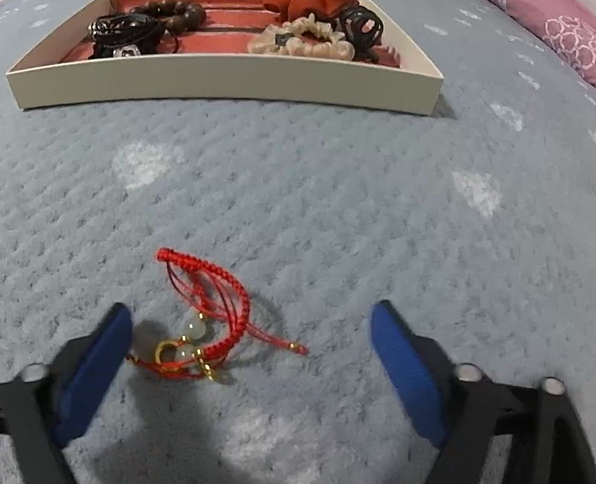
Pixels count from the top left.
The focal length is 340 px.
**Am I right that the spot at (290, 304) is closer to the camera than the spot at (404, 245), or not? Format: JSON**
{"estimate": true}

**Find the real distance, not the image one, between the spot at (123, 253) and the spot at (404, 245). Answer in centimeters. Format: JSON**
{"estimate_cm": 13.1}

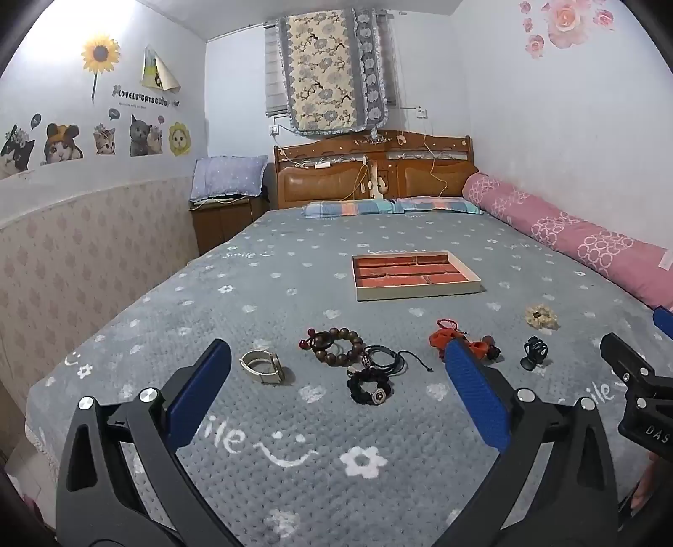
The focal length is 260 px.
**Am I right that the spot at (176, 252) is closer to the camera than the spot at (529, 233), or not? Format: JSON**
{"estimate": false}

**Find the real distance, not the image one, between the spot at (529, 233) and the spot at (176, 252). Answer in centimeters. Format: JSON**
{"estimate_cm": 238.9}

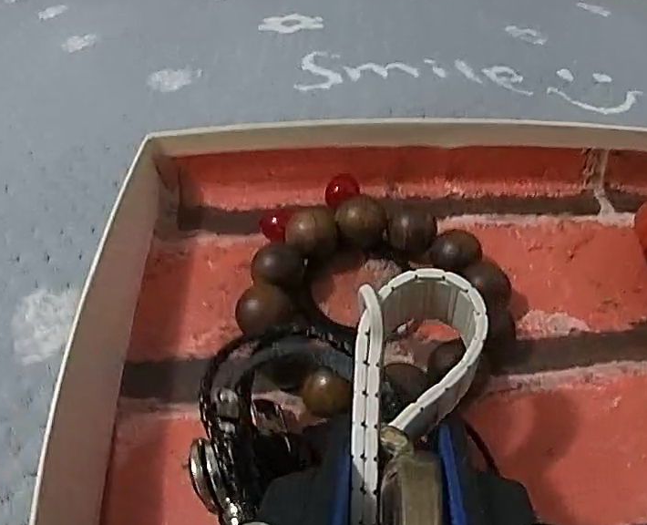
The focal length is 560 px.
**Am I right that the spot at (549, 331) is closer to the camera than the spot at (202, 518), or not? Format: JSON**
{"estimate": false}

**Find the real distance, not the image one, between the spot at (591, 146) and the spot at (154, 192). Answer in centimeters. Format: JSON**
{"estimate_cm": 20.1}

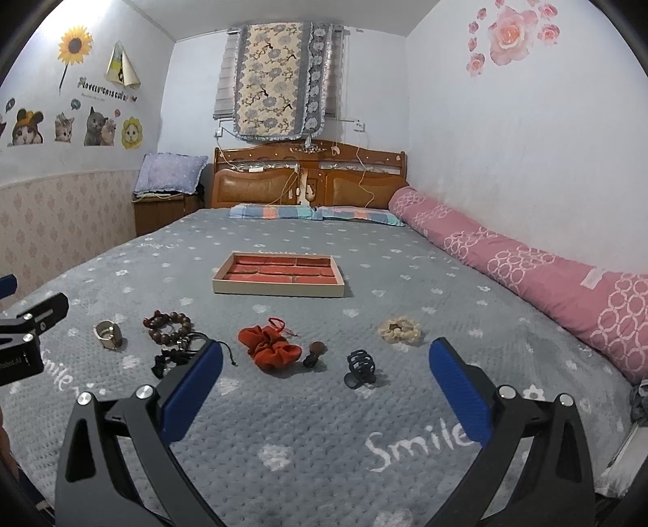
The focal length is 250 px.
**Am I right that the spot at (255, 79) is closer to the camera than the spot at (335, 435), or not? Format: JSON**
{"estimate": false}

**Find the real distance, not the image one, between the spot at (255, 79) and the spot at (417, 434). Answer in centimeters. Format: JSON**
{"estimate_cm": 259.1}

